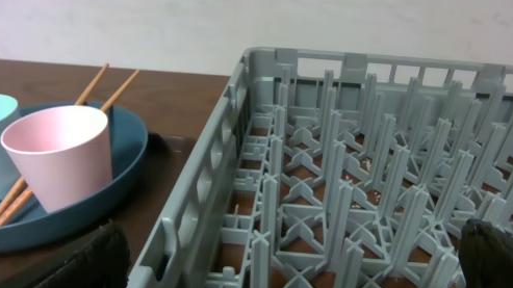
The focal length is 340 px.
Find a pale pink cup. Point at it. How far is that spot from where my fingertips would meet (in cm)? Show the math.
Where the fingertips would meet: pixel (285, 251), depth ≈ 9.5 cm
Pale pink cup: pixel (54, 140), depth ≈ 30.2 cm
Ahead = object depth - fingertip depth = 30.2 - 9.5 = 20.7 cm
Right of the fingertips ≈ -20.9 cm
Down from the fingertips ≈ -2.3 cm
Distance = sqrt(ahead^2 + right^2 + down^2) = sqrt(20.7^2 + (-20.9)^2 + (-2.3)^2) = 29.5 cm
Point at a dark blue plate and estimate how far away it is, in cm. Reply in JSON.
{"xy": [35, 228], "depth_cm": 24.9}
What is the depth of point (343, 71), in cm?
46.2
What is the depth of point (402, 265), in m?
0.267
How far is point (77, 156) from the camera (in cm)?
26.4
